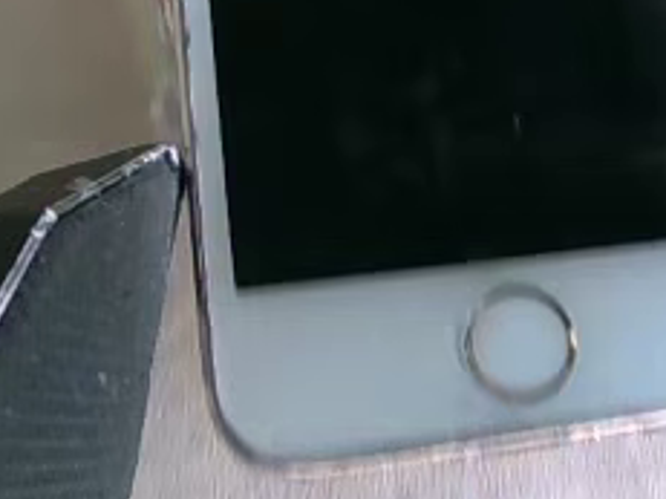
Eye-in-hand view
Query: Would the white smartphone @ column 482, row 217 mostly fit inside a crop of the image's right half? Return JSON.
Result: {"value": "yes"}
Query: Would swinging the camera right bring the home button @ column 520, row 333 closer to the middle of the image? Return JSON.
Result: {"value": "yes"}
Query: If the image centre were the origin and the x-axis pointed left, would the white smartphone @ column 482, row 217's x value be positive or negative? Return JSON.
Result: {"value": "negative"}
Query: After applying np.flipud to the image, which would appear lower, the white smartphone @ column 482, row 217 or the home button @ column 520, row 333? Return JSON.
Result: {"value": "the white smartphone"}
